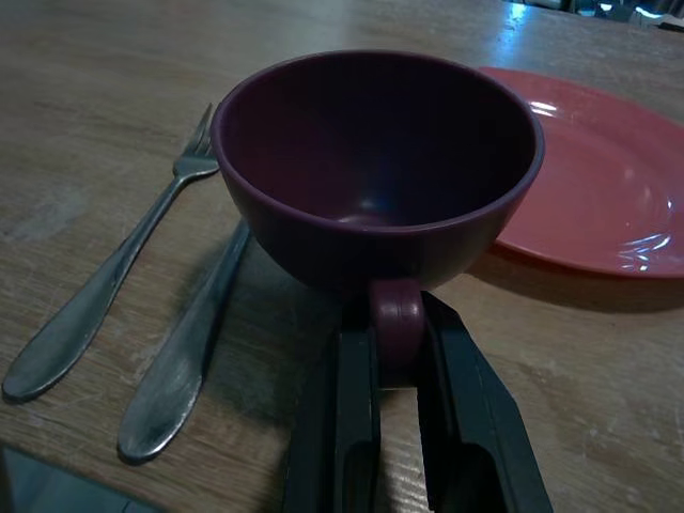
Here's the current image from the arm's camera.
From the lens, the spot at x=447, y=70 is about 14.5 cm away.
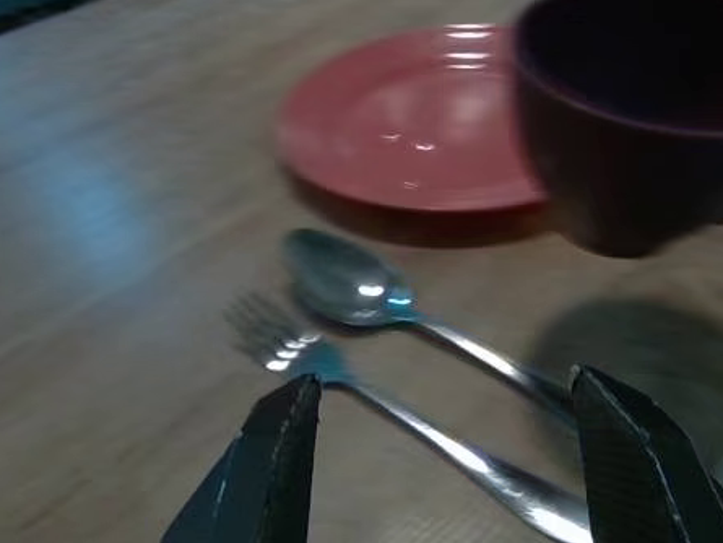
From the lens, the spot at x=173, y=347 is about 28.9 cm away.
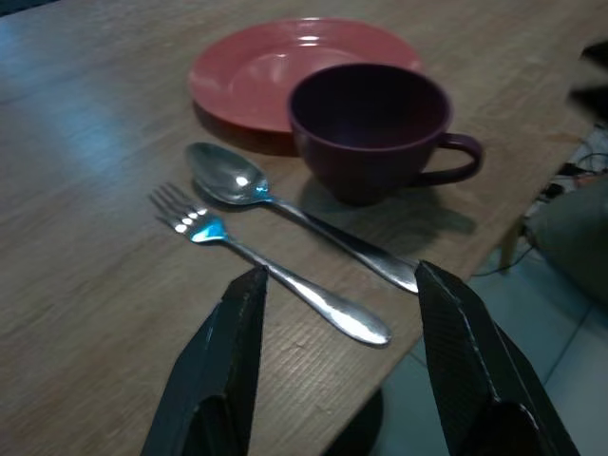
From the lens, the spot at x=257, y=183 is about 28.6 cm away.
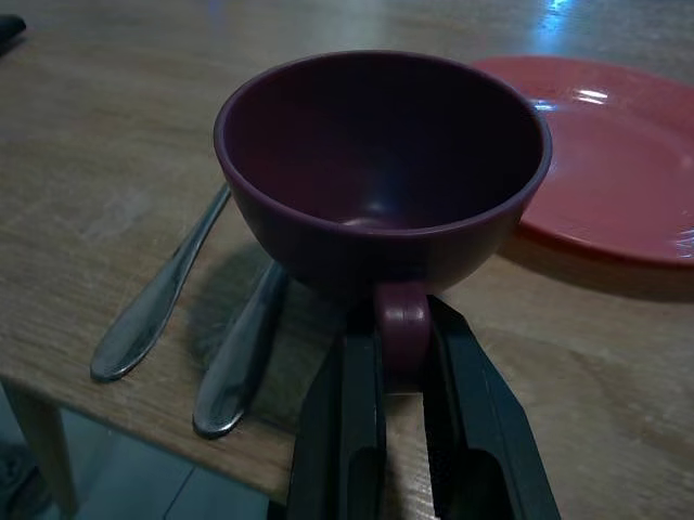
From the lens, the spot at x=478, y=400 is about 7.2 cm away.
